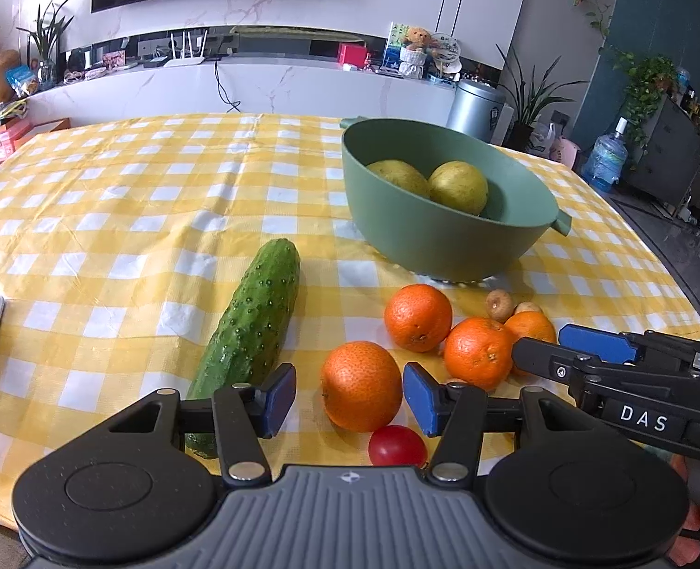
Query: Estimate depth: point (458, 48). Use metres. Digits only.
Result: 1.517
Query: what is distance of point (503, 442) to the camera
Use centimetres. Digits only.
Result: 17.7
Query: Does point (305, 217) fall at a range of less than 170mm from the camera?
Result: No.
